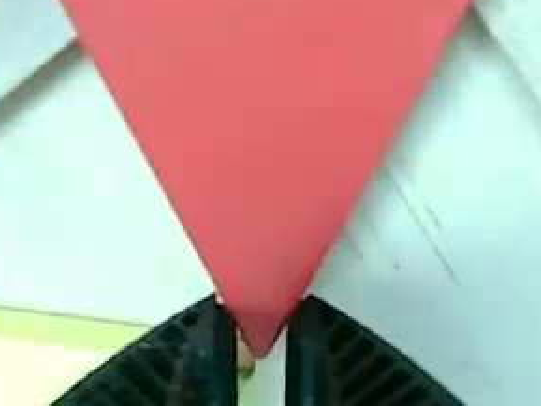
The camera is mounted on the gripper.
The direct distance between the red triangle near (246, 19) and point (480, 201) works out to 4.3 cm.
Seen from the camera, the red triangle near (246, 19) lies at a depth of 10.5 cm.
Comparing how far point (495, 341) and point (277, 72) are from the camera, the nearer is point (277, 72).
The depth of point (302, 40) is 10.6 cm.
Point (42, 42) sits 11.1 cm from the camera.
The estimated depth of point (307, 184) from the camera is 11.3 cm.
